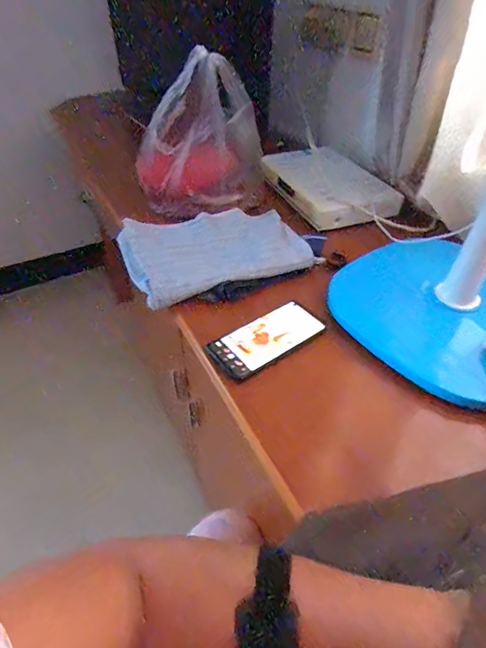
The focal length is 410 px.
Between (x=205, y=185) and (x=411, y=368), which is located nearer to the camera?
(x=411, y=368)

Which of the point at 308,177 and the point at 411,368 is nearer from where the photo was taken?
the point at 411,368

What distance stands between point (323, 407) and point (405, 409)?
0.336 feet

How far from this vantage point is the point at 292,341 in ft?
1.79

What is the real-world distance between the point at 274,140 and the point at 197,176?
0.16 m

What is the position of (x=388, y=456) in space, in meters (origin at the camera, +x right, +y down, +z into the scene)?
(0.179, 0.164, 0.507)

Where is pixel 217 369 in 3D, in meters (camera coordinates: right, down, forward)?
(-0.031, 0.057, 0.514)

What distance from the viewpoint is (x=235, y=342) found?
541 millimetres

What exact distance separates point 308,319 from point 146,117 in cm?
39.7

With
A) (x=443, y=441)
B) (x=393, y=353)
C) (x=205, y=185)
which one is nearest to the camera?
(x=443, y=441)

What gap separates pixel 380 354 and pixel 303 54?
0.52 m

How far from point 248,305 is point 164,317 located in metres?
0.13

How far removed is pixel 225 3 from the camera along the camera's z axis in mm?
552

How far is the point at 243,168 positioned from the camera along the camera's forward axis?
2.599 ft

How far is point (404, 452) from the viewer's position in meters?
0.50

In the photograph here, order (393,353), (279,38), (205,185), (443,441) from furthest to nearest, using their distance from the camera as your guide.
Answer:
(205,185)
(279,38)
(393,353)
(443,441)

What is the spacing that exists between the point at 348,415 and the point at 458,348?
0.554 ft

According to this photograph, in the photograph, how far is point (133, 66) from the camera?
53.6 centimetres

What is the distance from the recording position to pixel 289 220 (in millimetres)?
881

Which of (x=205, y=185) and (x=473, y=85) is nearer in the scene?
(x=473, y=85)

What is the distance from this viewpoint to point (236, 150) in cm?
75.9

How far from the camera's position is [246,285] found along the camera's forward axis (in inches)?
24.87

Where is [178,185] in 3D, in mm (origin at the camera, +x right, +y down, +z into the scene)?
(-118, -254, 755)
